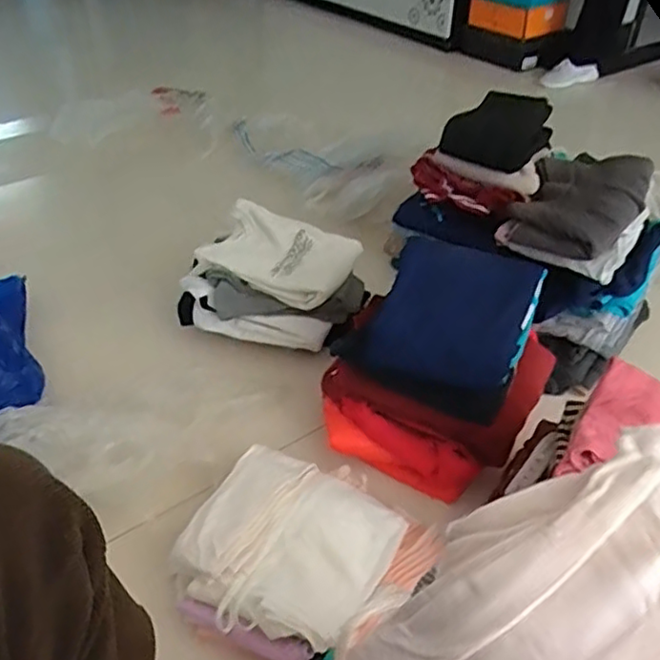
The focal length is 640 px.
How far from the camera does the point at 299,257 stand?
44.52 inches

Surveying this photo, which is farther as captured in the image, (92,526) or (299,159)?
(299,159)

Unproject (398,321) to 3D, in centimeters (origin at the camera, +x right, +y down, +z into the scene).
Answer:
(9.5, -1.1, 89.4)

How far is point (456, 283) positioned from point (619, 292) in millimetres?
306

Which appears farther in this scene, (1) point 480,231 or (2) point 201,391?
(1) point 480,231

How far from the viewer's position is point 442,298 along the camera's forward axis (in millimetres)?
926

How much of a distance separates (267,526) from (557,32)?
90.85 inches

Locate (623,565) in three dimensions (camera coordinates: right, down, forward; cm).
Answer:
(9.5, 7.6, 20.7)

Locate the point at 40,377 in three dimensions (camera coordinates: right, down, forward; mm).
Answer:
(-469, 77, 1029)

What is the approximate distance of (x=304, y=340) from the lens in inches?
43.21

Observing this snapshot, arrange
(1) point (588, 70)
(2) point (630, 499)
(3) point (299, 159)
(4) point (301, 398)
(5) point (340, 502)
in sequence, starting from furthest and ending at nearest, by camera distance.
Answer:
(1) point (588, 70) → (3) point (299, 159) → (4) point (301, 398) → (5) point (340, 502) → (2) point (630, 499)

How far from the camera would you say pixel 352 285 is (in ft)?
3.734

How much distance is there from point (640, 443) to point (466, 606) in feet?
0.275

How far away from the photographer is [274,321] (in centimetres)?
110.4

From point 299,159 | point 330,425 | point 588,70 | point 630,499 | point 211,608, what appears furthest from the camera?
point 588,70

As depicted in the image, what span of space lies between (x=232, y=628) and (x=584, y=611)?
602mm

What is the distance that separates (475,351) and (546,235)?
0.327m

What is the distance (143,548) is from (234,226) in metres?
0.601

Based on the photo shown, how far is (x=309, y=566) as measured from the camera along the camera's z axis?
0.782 metres

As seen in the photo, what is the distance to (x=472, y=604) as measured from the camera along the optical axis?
0.222 m

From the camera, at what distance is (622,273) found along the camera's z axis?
104.3 centimetres

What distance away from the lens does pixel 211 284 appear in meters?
1.098

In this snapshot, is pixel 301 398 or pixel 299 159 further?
pixel 299 159
